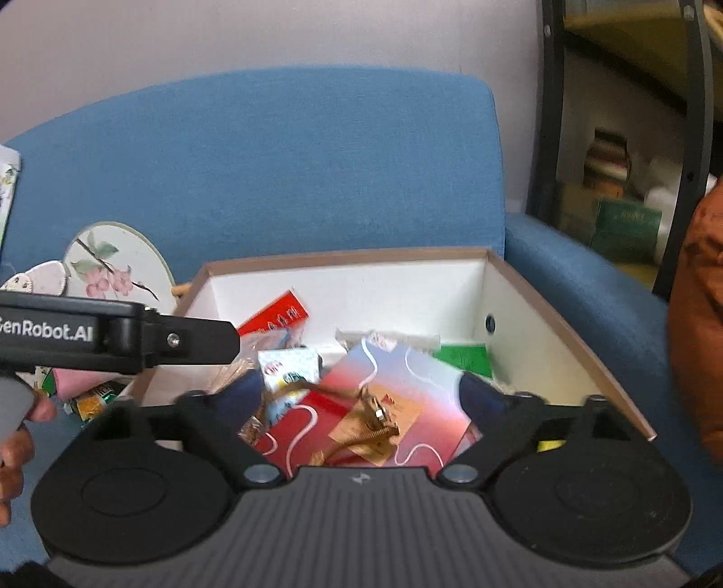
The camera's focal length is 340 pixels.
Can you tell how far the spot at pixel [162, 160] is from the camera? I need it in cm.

31.6 centimeters

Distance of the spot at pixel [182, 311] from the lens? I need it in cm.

25.6 centimeters

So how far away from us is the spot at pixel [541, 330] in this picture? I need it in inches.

9.9 inches

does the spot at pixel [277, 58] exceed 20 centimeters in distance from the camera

yes

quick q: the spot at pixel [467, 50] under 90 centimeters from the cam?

yes

